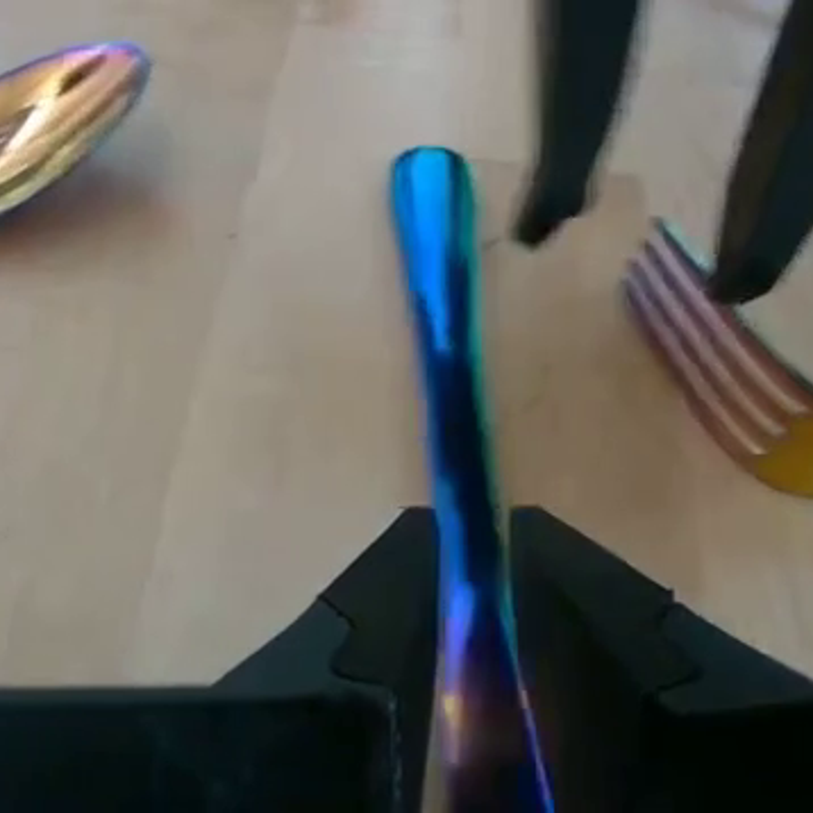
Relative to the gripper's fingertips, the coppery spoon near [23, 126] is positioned 90 mm left, 60 mm up and 64 mm forward.
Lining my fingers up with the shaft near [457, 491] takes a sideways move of 3 mm left.
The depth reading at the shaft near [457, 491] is 125 mm.
